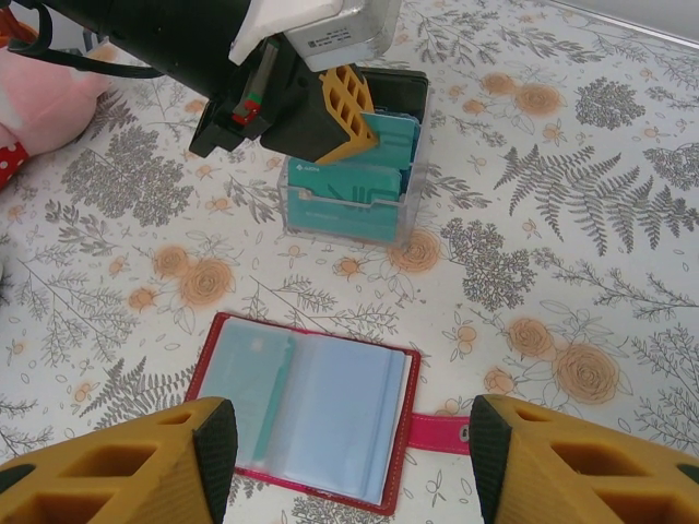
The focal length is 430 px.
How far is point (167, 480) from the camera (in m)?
0.063
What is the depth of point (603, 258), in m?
0.319
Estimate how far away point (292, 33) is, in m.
0.187
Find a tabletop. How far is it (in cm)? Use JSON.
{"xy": [568, 217], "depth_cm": 33.8}
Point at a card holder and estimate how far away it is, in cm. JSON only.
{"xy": [327, 406], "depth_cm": 28.9}
